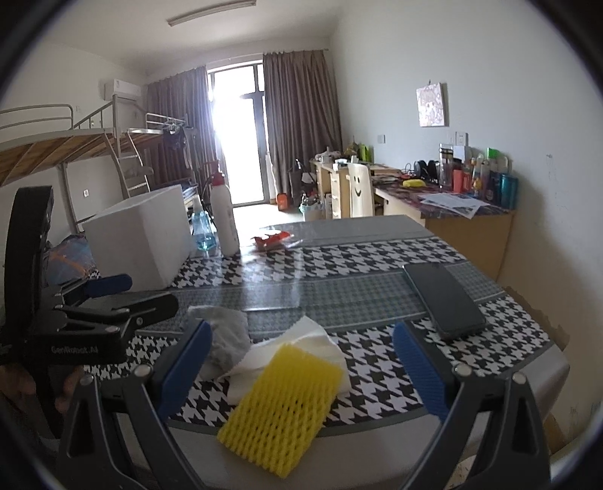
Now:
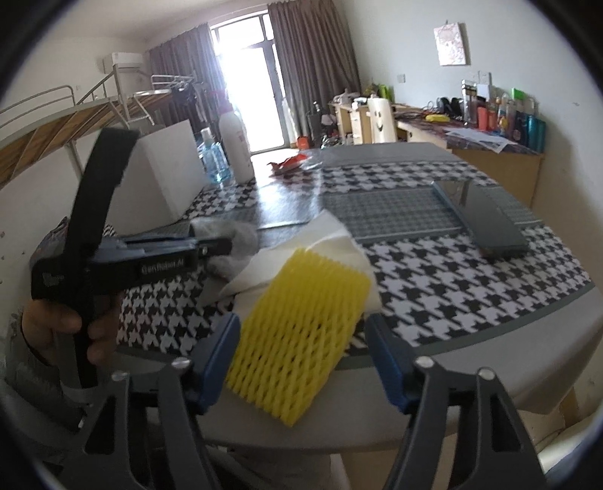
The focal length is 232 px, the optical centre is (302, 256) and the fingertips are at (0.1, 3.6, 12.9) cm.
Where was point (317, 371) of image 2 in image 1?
[302, 439]
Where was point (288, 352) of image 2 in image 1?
[279, 425]
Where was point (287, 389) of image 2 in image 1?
[280, 452]
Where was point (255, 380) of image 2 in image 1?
[254, 445]
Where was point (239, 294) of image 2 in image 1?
[234, 376]
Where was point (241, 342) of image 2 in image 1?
[240, 416]
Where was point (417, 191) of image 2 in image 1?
[389, 276]
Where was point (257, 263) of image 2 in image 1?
[250, 356]
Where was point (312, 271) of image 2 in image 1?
[296, 363]
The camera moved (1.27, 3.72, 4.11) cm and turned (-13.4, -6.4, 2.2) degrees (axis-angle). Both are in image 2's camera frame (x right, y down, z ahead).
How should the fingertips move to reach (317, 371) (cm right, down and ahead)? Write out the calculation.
In image 1: (302, 439)
Lens distortion: noticeable, but triangulation still works here
Without the rotation = (302, 439) rotated by (13.4, 6.4, -2.2) degrees = (332, 364)
Parallax in x = 332 - 317 = 15 px
Pixels from centre = 332 - 302 = 30 px
Depth = (focal length * move right - pixels from centre * move ahead) / parallax = (232 * 1.27 - 30 * 4.11) / 15 = (294.64 - 123.3) / 15 = 171.34 / 15 = 11.4 cm
Right of the camera ~ 0.8 cm
Down from the camera ~ 6.1 cm
Offset = (right, down, depth) - fingertips = (0.8, 6.1, 11.4) - (0.1, 3.6, 12.9) = (0.7, 2.5, -1.5) cm
Between the fingers? no
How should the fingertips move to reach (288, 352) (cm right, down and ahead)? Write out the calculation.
In image 1: (279, 425)
Lens distortion: too large to triangulate
Depth ~ 13.0 cm
Right of the camera ~ -0.8 cm
Down from the camera ~ 5.7 cm
Offset = (right, down, depth) - fingertips = (-0.8, 5.7, 13.0) - (0.1, 3.6, 12.9) = (-0.9, 2.1, 0.1) cm
Between the fingers? no
